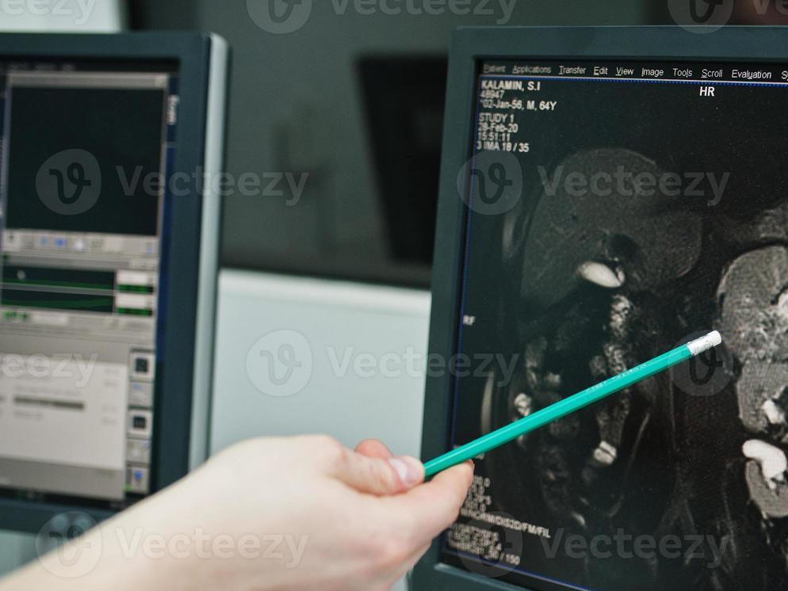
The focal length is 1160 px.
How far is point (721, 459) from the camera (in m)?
0.526
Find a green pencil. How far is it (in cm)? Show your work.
Location: (571, 404)
Edges: (425, 472), (719, 337)
Apparent span = √((719 − 425)² + (472 − 337)²) = 324 px
True span ≈ 14.5 cm
Depth = focal length × true span ÷ apparent span = 1160 × 14.5 ÷ 324 = 51.9 cm
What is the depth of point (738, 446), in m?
0.522
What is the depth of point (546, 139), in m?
0.555
